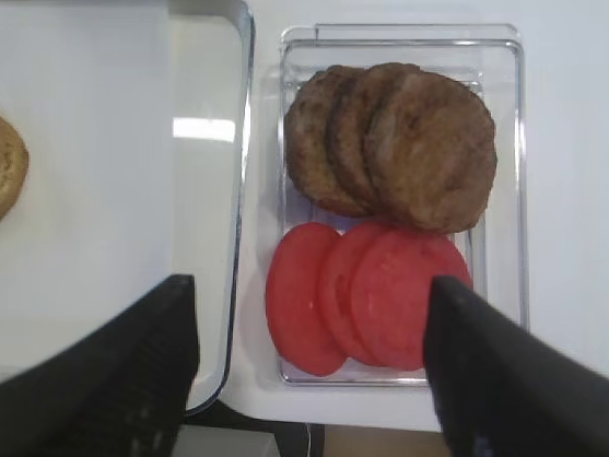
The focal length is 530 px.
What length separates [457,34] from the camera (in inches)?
13.08

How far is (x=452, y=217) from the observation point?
0.971 feet

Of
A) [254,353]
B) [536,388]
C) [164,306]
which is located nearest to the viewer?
[536,388]

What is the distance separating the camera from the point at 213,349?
328mm

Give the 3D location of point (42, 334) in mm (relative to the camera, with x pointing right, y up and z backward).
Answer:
(-160, -64, -335)

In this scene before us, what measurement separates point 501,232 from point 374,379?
12.1 cm

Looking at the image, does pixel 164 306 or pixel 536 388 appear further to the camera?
pixel 164 306

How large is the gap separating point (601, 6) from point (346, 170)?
210mm

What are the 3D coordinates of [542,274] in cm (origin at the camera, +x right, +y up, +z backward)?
(14.9, -2.9, -33.4)

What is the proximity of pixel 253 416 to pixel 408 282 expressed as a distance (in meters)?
0.126

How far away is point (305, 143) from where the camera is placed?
28.3cm

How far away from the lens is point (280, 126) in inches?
12.87

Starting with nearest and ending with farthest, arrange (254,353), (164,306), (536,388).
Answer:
(536,388) → (164,306) → (254,353)

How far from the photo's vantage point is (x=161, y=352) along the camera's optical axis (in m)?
0.099

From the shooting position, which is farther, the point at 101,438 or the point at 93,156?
the point at 93,156

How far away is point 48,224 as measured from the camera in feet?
1.110

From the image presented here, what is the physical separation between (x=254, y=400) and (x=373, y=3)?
10.27 inches

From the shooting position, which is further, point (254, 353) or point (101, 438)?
point (254, 353)

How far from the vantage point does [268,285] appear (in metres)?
0.275

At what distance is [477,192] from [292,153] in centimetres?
10.9

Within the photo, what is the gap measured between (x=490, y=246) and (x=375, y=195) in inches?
3.68

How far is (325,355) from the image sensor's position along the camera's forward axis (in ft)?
0.961

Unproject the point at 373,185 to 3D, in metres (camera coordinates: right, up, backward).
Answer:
(0.037, 0.023, -0.285)
